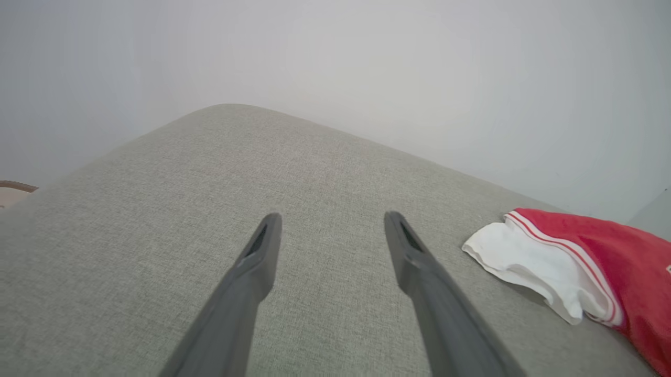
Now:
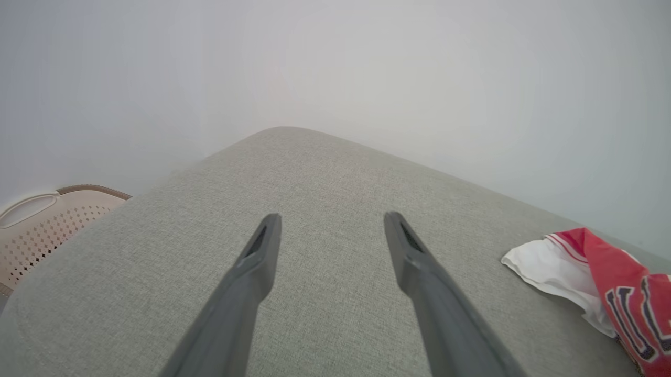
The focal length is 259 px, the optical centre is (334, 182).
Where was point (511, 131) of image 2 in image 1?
[472, 107]
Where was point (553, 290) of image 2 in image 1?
[514, 278]
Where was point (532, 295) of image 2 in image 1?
[493, 283]
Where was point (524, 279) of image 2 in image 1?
[485, 268]
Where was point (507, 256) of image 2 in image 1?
[468, 243]
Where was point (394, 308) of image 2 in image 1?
[342, 315]
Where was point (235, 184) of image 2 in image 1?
[154, 173]
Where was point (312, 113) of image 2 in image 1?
[263, 89]
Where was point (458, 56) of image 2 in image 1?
[418, 26]
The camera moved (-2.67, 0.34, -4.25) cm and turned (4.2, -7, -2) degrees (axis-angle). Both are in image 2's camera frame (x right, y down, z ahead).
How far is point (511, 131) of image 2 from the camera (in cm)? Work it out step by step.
Match in image 1: (472, 107)
Lens distortion: small
With the camera's turn undone = (472, 107) rotated by (-4.2, 7, 2) degrees = (515, 128)
Shift in x = 515 - 511 = 4 px, too small to triangulate
Depth: about 56.7 cm
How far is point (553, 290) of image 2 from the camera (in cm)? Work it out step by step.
Match in image 1: (514, 278)
Lens distortion: too large to triangulate
Depth: about 25.6 cm
